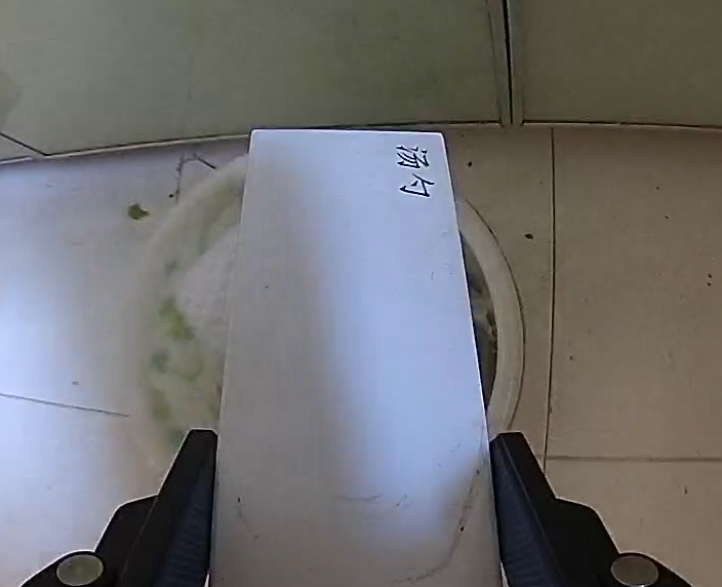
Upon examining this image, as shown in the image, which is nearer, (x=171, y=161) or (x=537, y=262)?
(x=537, y=262)

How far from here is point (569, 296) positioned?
0.357m

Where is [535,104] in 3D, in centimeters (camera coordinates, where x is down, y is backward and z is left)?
(-10.0, -31.4, -9.3)

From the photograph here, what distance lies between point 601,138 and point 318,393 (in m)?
0.306

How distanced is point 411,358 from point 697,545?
0.332 meters

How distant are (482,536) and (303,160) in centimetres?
9.2

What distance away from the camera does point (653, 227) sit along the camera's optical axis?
34.5cm

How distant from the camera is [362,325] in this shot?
12.4 cm

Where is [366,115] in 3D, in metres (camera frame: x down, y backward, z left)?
(-0.101, -0.348, -0.003)

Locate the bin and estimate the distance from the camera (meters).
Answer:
(184,314), 0.435 meters

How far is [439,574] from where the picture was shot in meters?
0.096

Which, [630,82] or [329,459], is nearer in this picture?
[329,459]

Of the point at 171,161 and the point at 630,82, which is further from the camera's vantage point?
the point at 171,161

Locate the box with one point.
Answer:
(356,488)

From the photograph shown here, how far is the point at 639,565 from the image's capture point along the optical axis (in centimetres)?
7.3

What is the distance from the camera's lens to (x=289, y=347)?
0.119m

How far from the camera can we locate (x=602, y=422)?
1.157 feet

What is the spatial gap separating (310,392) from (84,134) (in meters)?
0.352

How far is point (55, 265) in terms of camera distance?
47.0 centimetres
